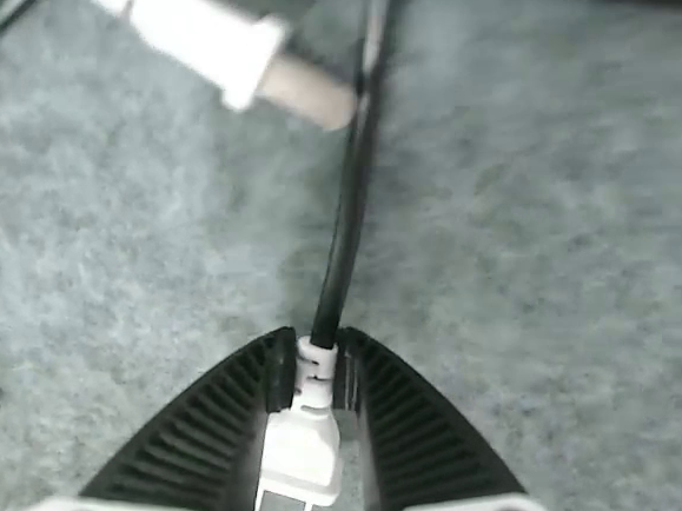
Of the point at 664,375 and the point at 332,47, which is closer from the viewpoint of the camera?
the point at 332,47

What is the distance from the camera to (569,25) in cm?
10.9

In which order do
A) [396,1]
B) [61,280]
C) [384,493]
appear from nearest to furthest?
[384,493] → [396,1] → [61,280]

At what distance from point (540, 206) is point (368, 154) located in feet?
0.135

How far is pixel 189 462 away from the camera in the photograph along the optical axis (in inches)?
3.39

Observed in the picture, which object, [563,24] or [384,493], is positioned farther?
[563,24]

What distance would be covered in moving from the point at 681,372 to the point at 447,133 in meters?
0.088

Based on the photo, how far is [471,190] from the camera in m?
0.121

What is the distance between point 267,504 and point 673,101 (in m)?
0.145

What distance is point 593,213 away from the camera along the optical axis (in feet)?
0.403

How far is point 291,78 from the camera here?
10.1 cm

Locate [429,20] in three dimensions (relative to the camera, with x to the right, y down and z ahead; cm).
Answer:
(1.8, -4.8, 10.9)

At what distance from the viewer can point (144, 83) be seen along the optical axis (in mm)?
114

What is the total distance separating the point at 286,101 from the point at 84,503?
0.075 metres

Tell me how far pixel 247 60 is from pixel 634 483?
0.149 meters

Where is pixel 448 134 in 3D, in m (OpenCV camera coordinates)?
(0.023, -0.026, 0.117)

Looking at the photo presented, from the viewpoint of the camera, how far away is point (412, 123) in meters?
0.116

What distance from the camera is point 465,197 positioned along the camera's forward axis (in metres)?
0.122

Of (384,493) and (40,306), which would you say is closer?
(384,493)

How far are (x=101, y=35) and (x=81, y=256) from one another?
0.166 ft

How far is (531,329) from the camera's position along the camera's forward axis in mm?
134

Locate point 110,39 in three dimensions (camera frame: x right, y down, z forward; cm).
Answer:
(-4.8, -4.5, 11.1)

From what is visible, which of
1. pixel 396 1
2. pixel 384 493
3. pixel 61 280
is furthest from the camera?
pixel 61 280
